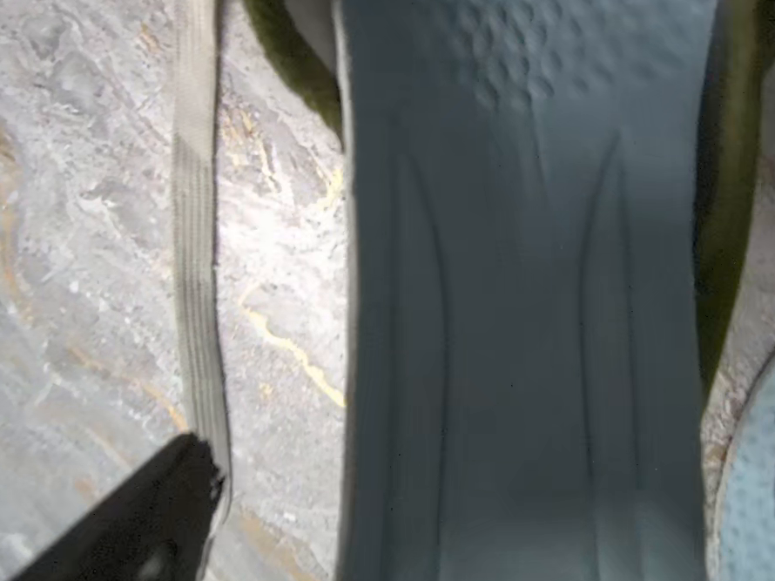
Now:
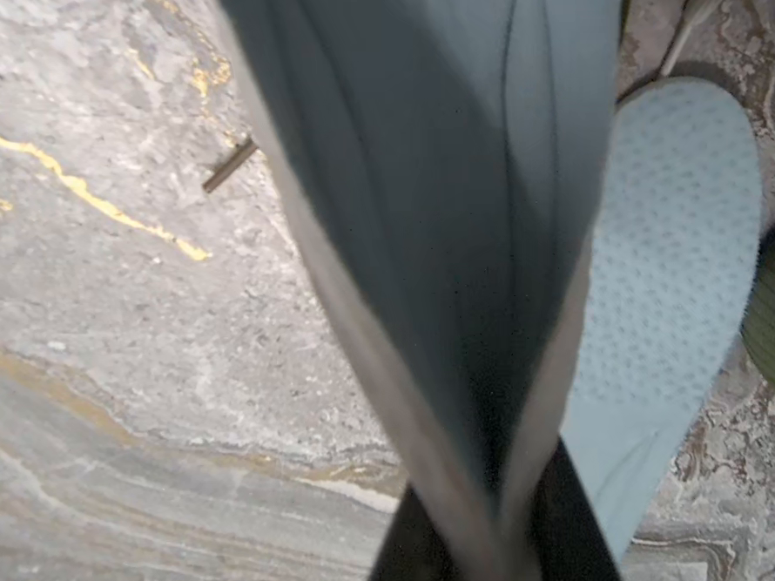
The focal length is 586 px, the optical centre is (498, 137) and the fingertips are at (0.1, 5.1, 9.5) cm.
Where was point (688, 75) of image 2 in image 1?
out of view
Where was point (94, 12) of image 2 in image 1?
[340, 237]
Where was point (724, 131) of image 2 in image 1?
out of view
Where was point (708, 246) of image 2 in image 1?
out of view
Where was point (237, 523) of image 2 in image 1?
out of view
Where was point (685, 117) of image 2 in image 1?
out of view
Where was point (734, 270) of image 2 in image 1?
out of view
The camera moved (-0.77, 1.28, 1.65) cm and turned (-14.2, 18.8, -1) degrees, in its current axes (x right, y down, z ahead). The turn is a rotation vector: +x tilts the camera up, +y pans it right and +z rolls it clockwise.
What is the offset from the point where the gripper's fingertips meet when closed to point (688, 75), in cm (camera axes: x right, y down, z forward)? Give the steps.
Match in image 1: out of view, so can't triangulate
Depth by eye ≈ 18.3 cm
Right of the camera = (x − centre x) × depth / focal length = (688 − 498) × 18.3 / 586 = 5.9 cm
Down from the camera = (y − centre y) × depth / focal length = (75 − 137) × 18.3 / 586 = -1.9 cm
Offset = (right, down, depth) − fingertips = (5.9, -1.9, 18.3) − (0.1, 5.1, 9.5) = (5.8, -7.0, 8.8) cm
If I closed now, would that point be between the fingertips? no
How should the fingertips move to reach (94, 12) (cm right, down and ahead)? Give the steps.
Match in image 1: (340, 237)
Lens distortion: small, but non-square pixels can throw off triangulation
Depth by eye ≈ 13.8 cm
Right of the camera ≈ -9.5 cm
Down from the camera ≈ -2.7 cm
Offset = (right, down, depth) − fingertips = (-9.5, -2.7, 13.8) − (0.1, 5.1, 9.5) = (-9.6, -7.8, 4.3) cm
If I closed now, would that point be between the fingertips? no
